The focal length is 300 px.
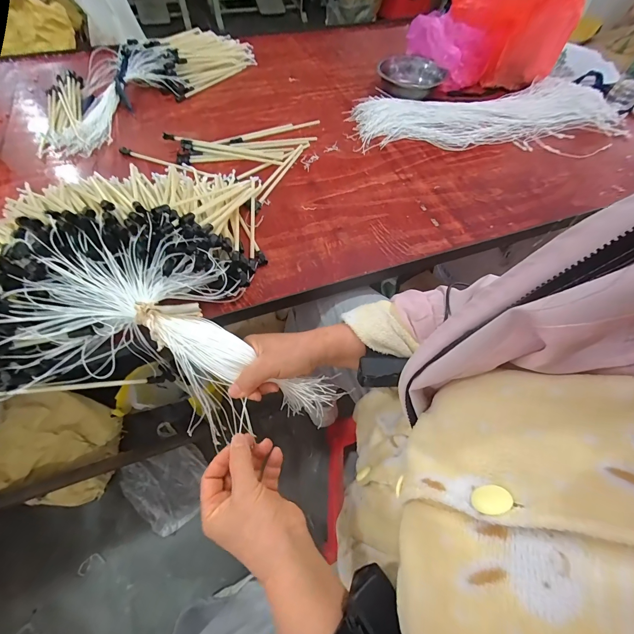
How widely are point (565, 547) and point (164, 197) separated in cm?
56.4

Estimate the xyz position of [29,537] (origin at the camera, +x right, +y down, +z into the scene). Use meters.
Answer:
(-0.735, 0.563, 0.766)

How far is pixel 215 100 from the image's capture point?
69.8cm

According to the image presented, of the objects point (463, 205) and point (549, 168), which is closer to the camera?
point (463, 205)

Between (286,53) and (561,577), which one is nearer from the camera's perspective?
(561,577)

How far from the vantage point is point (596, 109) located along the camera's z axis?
0.71 metres

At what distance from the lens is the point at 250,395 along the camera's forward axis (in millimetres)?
346

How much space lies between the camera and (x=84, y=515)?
0.80m

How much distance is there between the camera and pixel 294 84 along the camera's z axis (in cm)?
74.6

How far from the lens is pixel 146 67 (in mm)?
670

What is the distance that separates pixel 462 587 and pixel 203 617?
2.013 feet

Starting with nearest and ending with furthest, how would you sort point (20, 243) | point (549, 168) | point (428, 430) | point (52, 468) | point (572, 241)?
point (572, 241) → point (428, 430) → point (20, 243) → point (549, 168) → point (52, 468)

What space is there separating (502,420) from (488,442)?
0.67 inches

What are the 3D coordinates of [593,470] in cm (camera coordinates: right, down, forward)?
(14.3, 7.9, 15.8)

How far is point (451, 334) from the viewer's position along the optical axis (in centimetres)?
23.2

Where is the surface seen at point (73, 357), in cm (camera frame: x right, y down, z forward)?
(-28.0, 4.7, 34.4)

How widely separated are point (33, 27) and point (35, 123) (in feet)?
3.36

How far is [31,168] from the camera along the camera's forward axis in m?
0.54

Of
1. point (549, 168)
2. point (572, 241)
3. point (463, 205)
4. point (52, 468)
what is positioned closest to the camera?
point (572, 241)

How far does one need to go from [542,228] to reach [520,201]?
0.228 feet

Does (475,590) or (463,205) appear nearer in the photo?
(475,590)

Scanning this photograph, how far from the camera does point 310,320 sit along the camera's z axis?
498 millimetres

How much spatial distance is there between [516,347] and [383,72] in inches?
30.02
